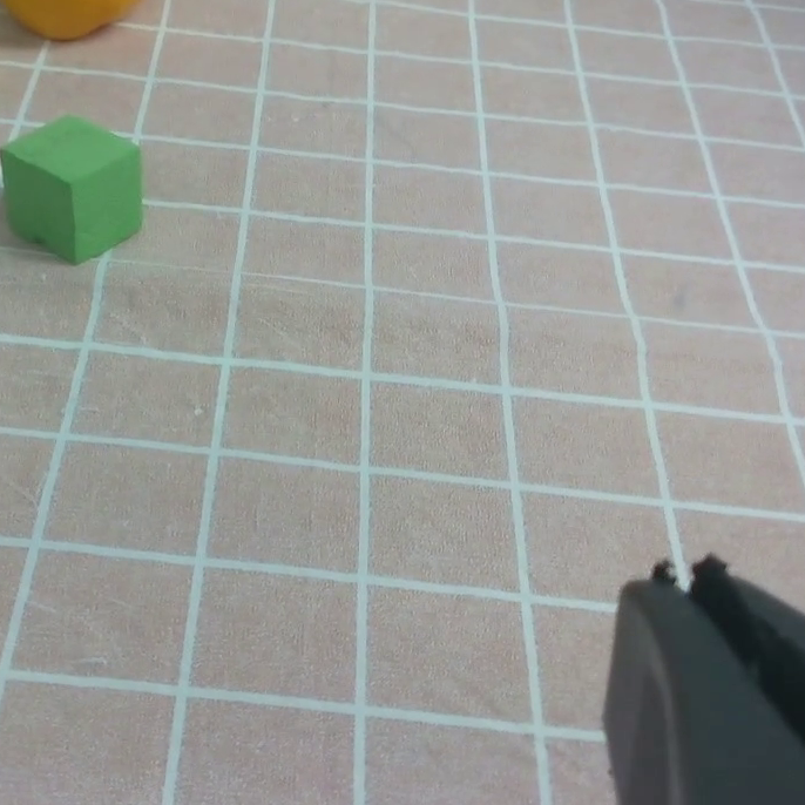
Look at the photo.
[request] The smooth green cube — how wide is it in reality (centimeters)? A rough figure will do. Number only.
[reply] 5
